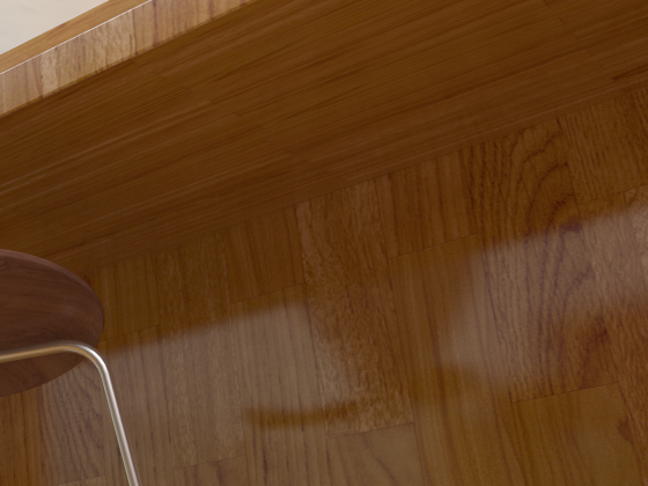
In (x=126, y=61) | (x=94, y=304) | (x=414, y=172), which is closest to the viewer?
(x=126, y=61)

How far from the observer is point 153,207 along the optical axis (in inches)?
49.9

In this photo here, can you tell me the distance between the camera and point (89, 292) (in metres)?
0.96

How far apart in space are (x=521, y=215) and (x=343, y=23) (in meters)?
0.38

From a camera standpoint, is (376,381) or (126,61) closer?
(126,61)

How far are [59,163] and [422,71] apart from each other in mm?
404

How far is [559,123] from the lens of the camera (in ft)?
3.83

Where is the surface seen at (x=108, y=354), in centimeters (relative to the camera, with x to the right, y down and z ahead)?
(-31, 16, 144)

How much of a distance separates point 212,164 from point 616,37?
45cm

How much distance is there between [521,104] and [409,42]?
0.22 m

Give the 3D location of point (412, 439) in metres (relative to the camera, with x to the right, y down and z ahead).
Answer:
(0.10, 0.22, 1.18)

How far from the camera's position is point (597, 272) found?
111cm

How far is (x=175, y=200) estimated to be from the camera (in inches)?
49.4

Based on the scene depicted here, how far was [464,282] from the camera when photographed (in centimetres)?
119

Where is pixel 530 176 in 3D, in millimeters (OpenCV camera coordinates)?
(232, -76, 1172)

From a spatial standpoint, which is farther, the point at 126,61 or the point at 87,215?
the point at 87,215

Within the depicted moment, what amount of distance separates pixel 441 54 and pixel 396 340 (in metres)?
0.38

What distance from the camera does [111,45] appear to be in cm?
92

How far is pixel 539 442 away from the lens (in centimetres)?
111

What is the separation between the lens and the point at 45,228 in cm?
129

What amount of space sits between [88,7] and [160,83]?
6.98 meters

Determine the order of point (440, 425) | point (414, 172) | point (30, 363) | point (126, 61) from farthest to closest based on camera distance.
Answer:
point (414, 172), point (440, 425), point (30, 363), point (126, 61)
